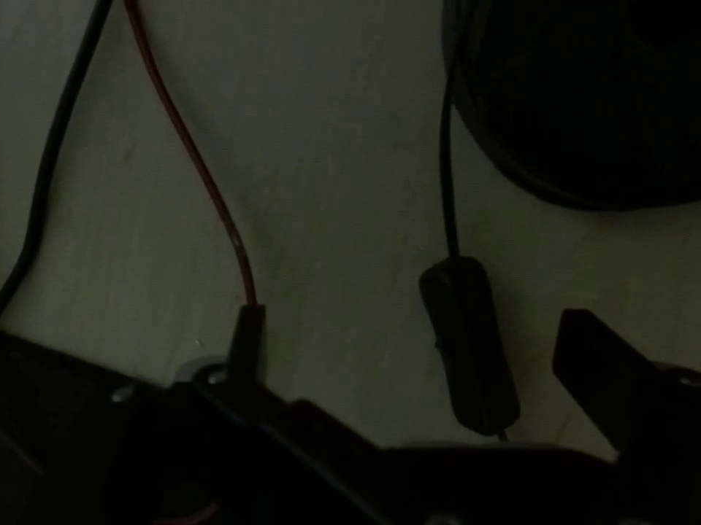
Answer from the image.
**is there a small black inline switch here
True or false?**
true

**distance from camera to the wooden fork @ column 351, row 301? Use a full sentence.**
I can't find the wooden fork in this picture.

